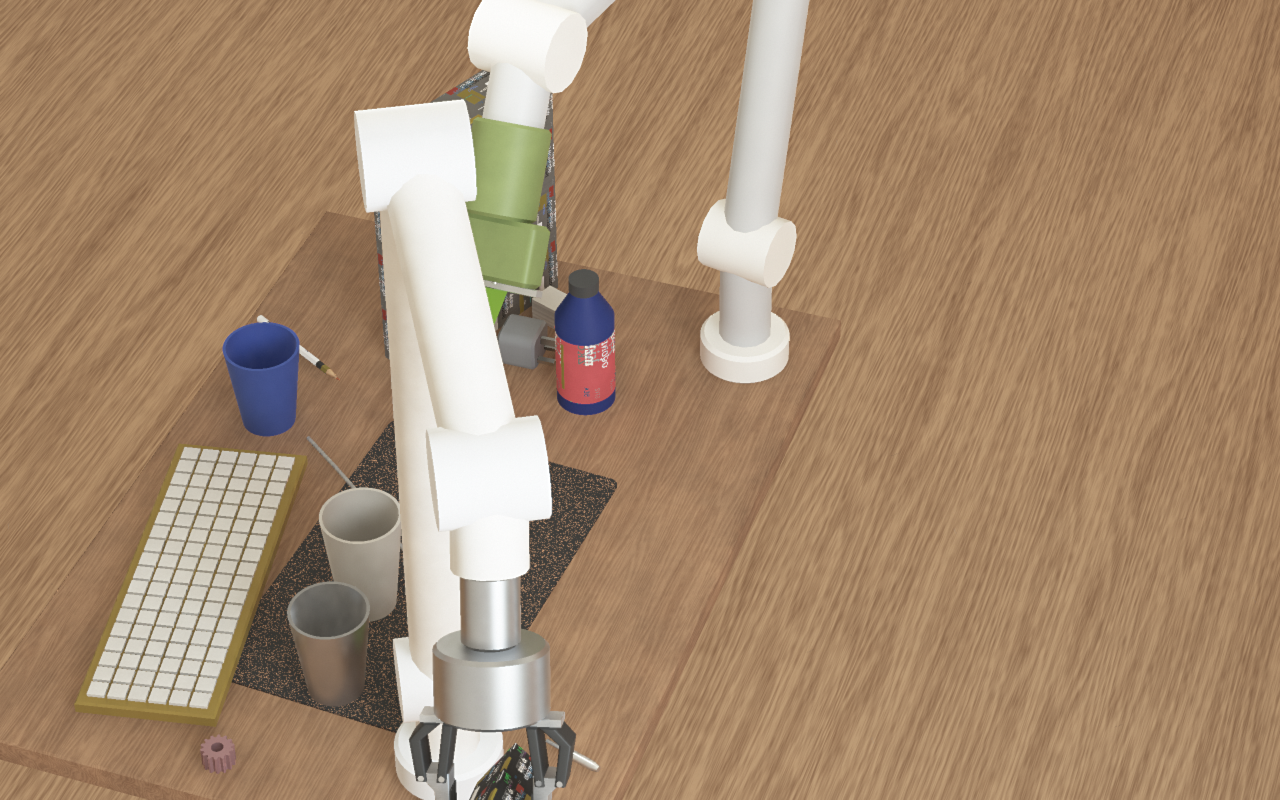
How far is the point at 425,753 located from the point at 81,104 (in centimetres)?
273.8

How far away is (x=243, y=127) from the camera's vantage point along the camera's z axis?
467.1 centimetres

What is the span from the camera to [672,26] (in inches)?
192.03

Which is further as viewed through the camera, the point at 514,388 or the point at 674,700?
the point at 674,700

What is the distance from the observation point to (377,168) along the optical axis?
2.131 metres

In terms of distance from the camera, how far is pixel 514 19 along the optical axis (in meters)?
2.499

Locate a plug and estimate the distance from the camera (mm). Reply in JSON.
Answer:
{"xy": [525, 342], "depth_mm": 3062}

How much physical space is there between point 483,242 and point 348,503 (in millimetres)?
371

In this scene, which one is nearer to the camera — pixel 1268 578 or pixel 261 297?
pixel 1268 578

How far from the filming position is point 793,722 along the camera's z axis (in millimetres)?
3708

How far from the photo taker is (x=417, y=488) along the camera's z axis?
7.830 feet

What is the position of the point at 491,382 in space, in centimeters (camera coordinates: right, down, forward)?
(-10.4, -1.2, 211.4)

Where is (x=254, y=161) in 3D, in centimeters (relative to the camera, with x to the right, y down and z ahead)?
(-58.7, -36.3, 460.3)

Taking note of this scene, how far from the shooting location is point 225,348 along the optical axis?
2.967 meters

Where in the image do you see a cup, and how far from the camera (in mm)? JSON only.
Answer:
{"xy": [364, 544], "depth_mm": 2729}

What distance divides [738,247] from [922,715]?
0.952 m

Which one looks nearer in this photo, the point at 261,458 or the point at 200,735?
the point at 200,735

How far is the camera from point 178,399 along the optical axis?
13.710 feet

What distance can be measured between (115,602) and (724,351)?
665 mm
